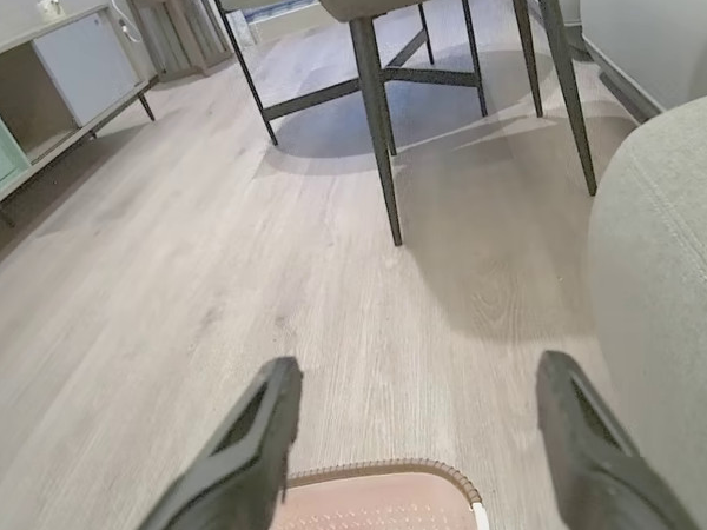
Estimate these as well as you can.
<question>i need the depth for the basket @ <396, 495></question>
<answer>The depth is 0.54 m.</answer>
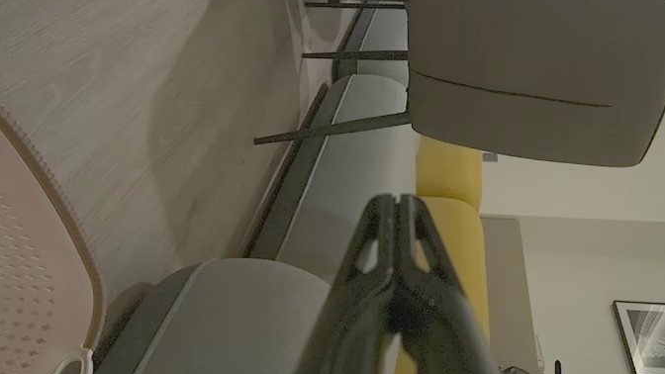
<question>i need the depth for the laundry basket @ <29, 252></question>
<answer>The depth is 0.52 m.</answer>
